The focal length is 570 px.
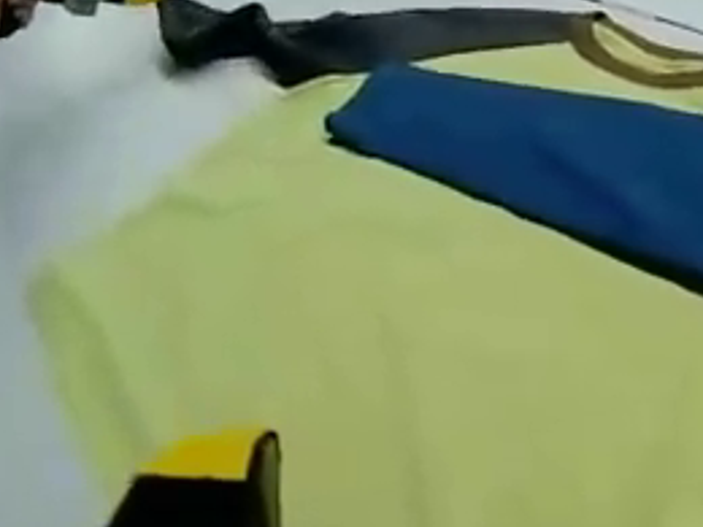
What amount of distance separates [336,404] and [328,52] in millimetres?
277

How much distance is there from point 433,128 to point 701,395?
210 mm

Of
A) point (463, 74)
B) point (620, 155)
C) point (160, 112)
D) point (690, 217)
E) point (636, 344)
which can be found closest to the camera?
point (636, 344)

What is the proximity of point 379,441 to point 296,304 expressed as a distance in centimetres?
8.1

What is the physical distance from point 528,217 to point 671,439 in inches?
5.08

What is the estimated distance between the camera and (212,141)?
14.97 inches

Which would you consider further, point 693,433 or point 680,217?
point 680,217

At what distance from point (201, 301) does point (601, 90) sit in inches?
10.50

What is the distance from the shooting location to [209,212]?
32.9 cm

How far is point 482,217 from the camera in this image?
0.905ft

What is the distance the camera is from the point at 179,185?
13.91 inches

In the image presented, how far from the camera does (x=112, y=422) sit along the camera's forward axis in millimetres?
249

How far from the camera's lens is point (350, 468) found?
210 mm

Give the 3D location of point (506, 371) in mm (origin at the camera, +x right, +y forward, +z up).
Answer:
(60, 218, -44)

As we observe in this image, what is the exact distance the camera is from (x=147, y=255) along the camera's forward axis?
1.043ft

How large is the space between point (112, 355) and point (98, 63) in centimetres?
38.5

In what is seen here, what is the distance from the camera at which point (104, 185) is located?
14.89 inches

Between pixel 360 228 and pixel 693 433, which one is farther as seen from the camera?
pixel 360 228

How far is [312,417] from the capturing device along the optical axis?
0.23m

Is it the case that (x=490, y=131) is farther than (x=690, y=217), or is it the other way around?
(x=490, y=131)

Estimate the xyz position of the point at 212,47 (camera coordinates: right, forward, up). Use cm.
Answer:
(-12.7, 44.8, 17.1)

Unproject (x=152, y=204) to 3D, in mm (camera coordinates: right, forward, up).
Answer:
(-129, 348, 32)

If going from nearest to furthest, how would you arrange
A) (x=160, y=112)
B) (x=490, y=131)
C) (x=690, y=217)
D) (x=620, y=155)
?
1. (x=690, y=217)
2. (x=620, y=155)
3. (x=490, y=131)
4. (x=160, y=112)
